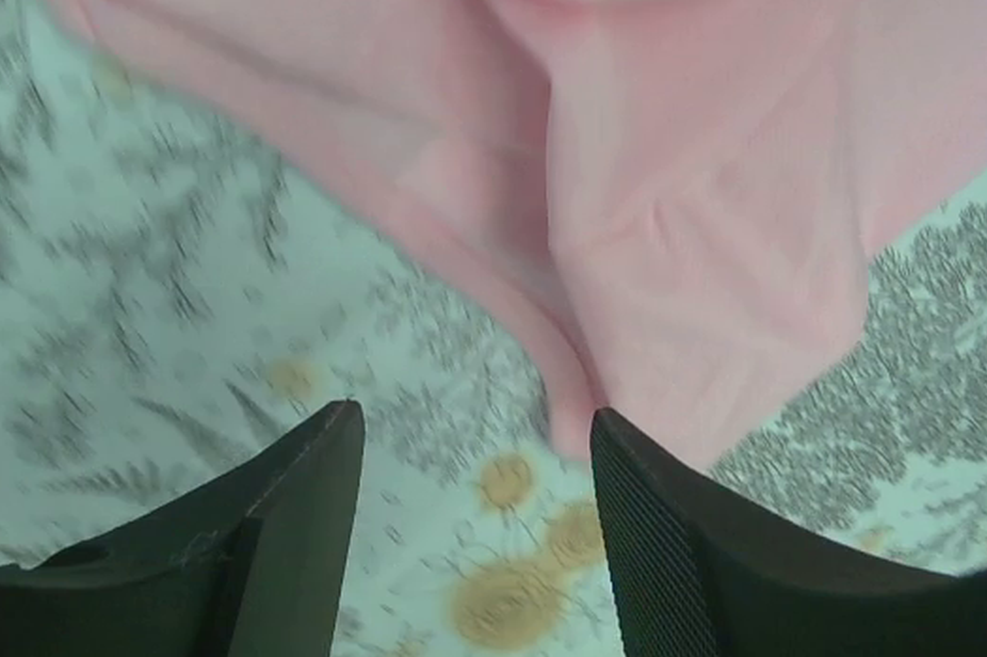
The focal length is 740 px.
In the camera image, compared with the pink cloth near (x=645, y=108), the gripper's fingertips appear lower.
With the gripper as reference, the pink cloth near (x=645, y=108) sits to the right.
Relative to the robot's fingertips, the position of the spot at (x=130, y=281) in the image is higher.
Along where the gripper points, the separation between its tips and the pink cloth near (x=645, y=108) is 10.2 cm.
